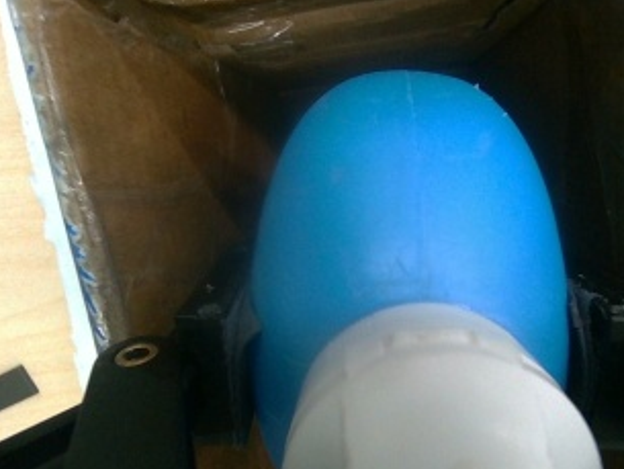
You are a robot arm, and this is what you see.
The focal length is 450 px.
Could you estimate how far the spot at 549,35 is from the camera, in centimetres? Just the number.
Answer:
11.1
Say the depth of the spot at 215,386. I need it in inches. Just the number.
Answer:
3.1
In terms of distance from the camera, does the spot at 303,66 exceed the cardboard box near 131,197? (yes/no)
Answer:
yes
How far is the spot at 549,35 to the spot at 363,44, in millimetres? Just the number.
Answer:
56
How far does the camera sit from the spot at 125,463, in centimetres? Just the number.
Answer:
5.5
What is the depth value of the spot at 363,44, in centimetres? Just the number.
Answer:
14.2
